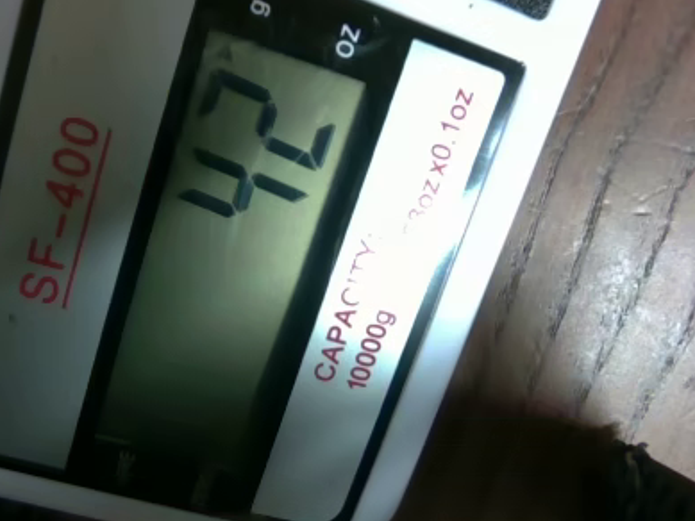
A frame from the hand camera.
Q1. With the spot at <4, 273> as zero, what's the depth of the spot at <479, 466> in inches?
A1. 1.0 inches farther.

Q2. For this image, determine the depth of the spot at <254, 264>. Use inches.
A2. Depth: 2.9 inches.

Q3. Is the gap between the camera and the spot at <385, 34> smaller than 2 inches?
A3. no

Q4. Estimate the camera's range to the spot at <586, 45>. Use inches.
A4. Approximately 3.4 inches.

Q5. Guess how far the spot at <213, 147> is from the lens. Use inches.
A5. Somewhere near 2.8 inches.

Q6. Between the spot at <479, 466> and the spot at <586, 45>, how far is it in inches?
A6. I get 2.6 inches.

Q7. Say the depth of the spot at <131, 432>. Use inches.
A7. Its depth is about 2.9 inches.

